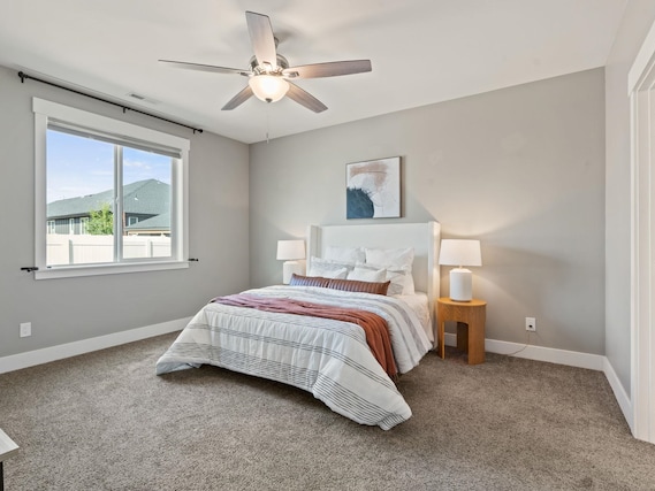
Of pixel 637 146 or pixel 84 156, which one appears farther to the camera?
pixel 84 156

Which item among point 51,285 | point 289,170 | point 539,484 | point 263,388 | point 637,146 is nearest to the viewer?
point 539,484

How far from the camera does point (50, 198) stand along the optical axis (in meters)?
3.27

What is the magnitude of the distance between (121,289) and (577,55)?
16.0 ft

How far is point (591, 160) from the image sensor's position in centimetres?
321

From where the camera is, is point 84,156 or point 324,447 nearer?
point 324,447

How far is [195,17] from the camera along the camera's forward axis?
2.34m

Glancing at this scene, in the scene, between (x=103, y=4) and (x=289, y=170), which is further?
(x=289, y=170)

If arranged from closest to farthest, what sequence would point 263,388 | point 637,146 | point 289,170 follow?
point 637,146
point 263,388
point 289,170

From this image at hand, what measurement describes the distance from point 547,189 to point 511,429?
228 cm

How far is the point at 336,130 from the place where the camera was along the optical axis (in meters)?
4.63

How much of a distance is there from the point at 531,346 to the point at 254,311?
269 cm

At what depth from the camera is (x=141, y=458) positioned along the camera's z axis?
1.80 m

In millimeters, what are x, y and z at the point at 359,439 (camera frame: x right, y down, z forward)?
(180, 1114, 2012)

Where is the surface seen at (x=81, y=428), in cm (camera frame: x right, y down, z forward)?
(-151, 112, 207)

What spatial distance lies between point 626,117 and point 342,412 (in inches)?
105

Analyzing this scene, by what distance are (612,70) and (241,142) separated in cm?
434

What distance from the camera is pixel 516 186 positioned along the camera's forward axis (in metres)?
3.54

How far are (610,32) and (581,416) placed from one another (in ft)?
8.99

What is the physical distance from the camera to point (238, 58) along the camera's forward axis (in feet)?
9.37

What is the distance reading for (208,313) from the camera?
2.94 metres

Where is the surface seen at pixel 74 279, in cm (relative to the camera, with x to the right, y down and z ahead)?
(-254, 35, 339)

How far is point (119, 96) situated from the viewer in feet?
11.7
